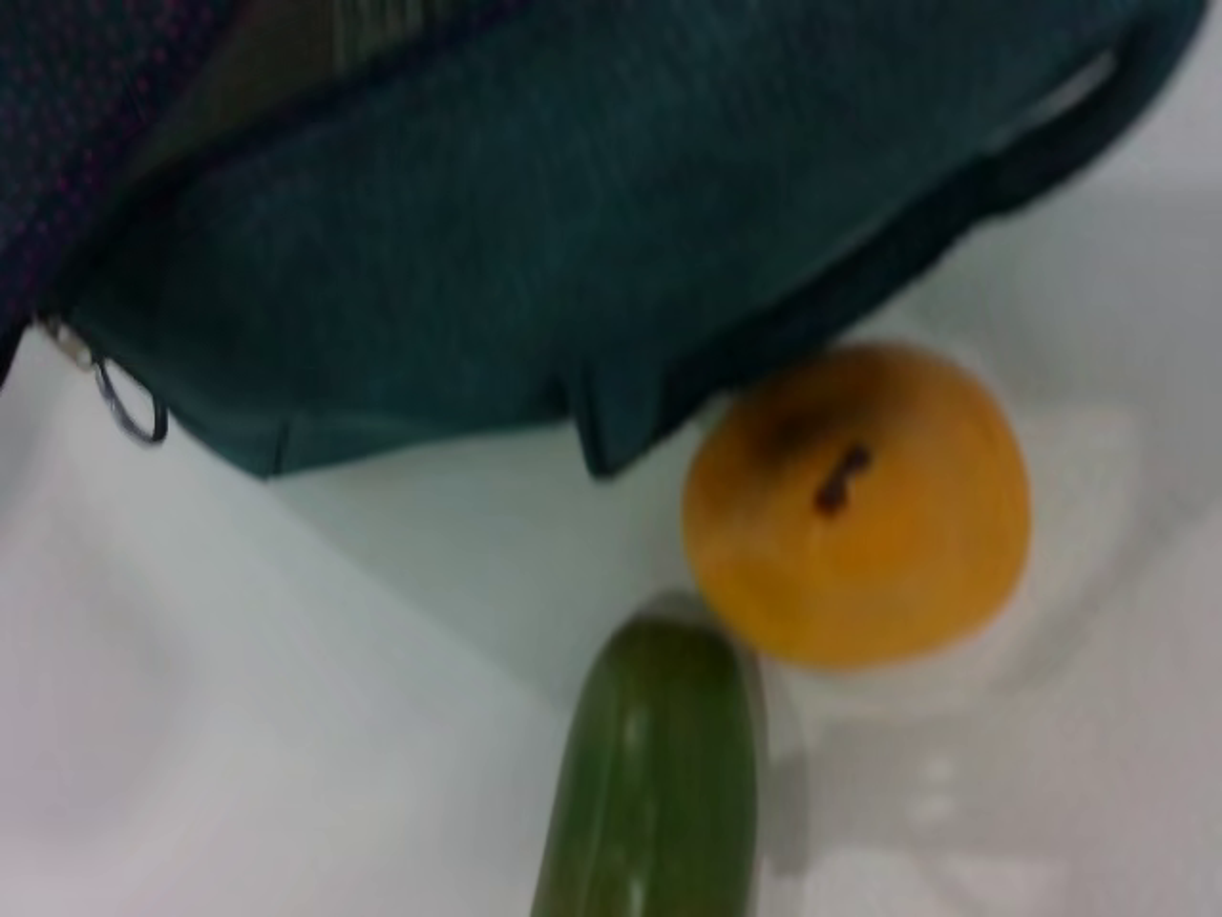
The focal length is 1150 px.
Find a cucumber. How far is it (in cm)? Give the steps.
Pixel: (650, 774)
Edges: (561, 763), (757, 779)
Apparent size = sqrt((757 - 561)**2 + (779 - 763)**2) = 197 px
Physical size ~ 4.5 cm
Depth = focal length * physical size / apparent size = 1150 * 4.5 / 197 = 26.3 cm
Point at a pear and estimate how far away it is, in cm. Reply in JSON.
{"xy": [858, 501], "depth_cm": 23.5}
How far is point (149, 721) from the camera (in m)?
0.316
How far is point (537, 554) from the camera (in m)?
0.316
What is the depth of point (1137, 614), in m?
0.298
